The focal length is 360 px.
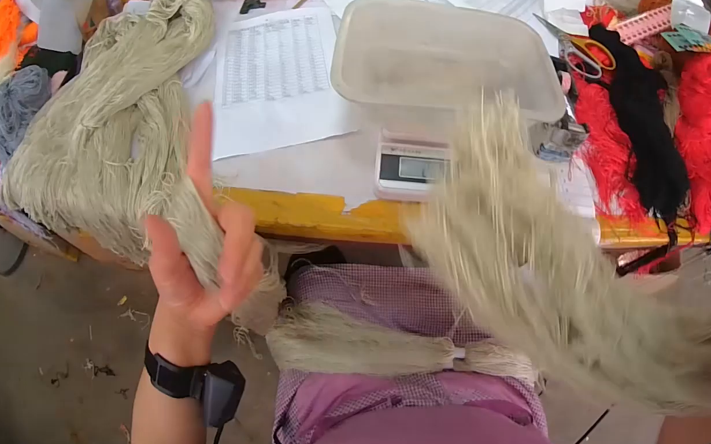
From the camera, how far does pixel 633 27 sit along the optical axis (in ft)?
1.652

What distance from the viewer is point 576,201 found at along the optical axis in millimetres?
419

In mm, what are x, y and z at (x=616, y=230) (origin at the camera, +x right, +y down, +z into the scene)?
(359, 23, 400)

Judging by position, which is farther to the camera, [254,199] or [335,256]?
[335,256]

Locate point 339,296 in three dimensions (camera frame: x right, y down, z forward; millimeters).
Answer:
(-30, 125, 593)

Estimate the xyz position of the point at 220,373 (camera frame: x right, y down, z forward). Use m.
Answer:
(-0.125, 0.136, 0.283)

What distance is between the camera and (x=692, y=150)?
0.377m

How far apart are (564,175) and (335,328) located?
0.403 meters

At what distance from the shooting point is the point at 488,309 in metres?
0.258

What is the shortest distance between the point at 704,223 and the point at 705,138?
15.0 cm

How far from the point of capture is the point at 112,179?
0.403 m

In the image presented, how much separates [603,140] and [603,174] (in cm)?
6.8

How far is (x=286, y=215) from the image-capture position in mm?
412

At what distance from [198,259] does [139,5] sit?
2.121ft

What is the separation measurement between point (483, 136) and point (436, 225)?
0.088 metres

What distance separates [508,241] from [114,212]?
47.2 cm

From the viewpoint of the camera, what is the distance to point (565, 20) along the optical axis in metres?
0.563

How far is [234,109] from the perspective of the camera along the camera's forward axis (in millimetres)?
478

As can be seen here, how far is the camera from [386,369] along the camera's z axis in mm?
474
